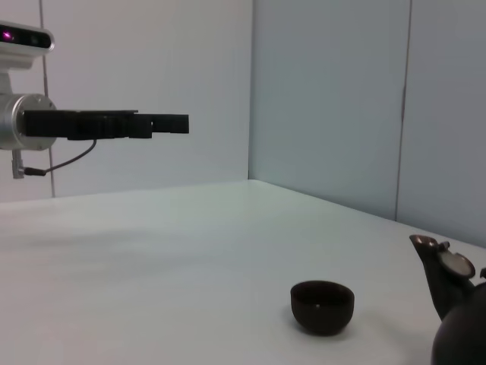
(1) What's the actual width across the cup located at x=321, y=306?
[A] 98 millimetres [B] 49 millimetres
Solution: B
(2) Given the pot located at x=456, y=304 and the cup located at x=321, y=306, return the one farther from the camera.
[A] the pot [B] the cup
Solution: B
